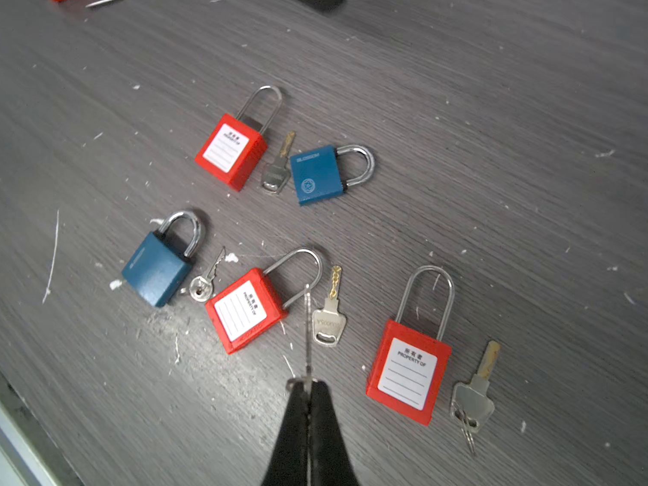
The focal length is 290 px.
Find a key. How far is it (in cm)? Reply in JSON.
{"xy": [329, 322], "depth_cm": 20.5}
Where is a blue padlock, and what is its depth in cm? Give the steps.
Position in the image: (157, 268)
Edges: (145, 238), (189, 271)
Span in pixels = √((189 - 145)² + (271 - 238)²) = 55 px
Physical span ≈ 4.4 cm
Distance from the camera = focal length × physical span / span in pixels = 290 × 4.4 / 55 = 23.2 cm
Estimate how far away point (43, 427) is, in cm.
23.9
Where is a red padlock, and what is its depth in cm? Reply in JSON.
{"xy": [406, 375], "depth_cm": 17.3}
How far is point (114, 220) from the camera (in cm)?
25.9
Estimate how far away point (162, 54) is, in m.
0.286
